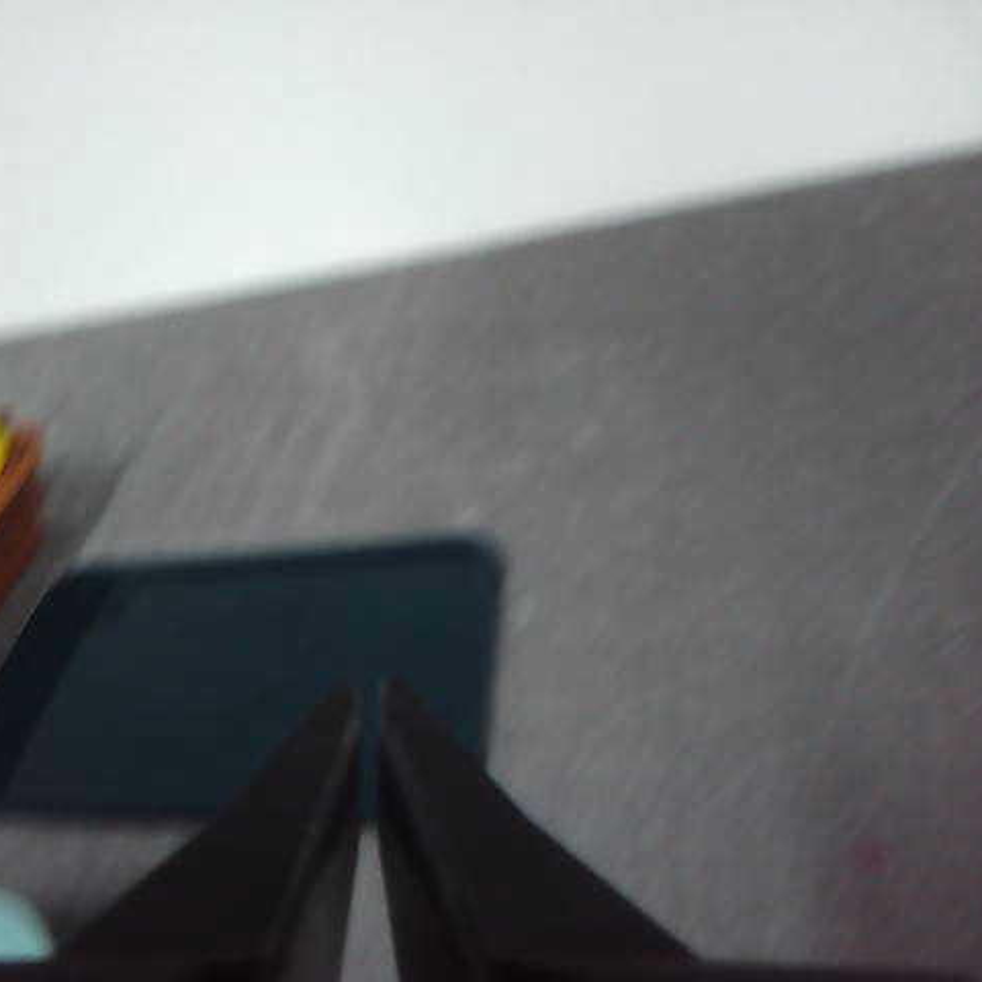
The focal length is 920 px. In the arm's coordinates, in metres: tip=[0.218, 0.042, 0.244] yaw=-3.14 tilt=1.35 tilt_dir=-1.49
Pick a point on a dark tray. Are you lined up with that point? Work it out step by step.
Dark tray: pixel (248, 663)
Going straight down, the gripper lands: below the image
Offset right in the image ≈ -0.131 m
Offset up in the image ≈ 0.240 m
Image right, in the arm's axes = (cos(yaw), sin(yaw)) = (cos(-3.14), sin(-3.14)) = (-1.000, -0.002)
Image up, in the arm's axes = (-sin(yaw), cos(yaw)) = (0.002, -1.000)
Move = offset right × image right + offset up × image up = -0.131 × (-1.000, -0.002) + 0.240 × (0.002, -1.000) = (0.131, -0.240) m
Goal = tip + move = (0.218, 0.042) + (0.131, -0.240) = (0.349, -0.198) m
Length of the move = √(0.131² + (-0.240)²) = 0.273 m
Lined up (within 0.02 m)? 0.273 ≥ 0.02, so no
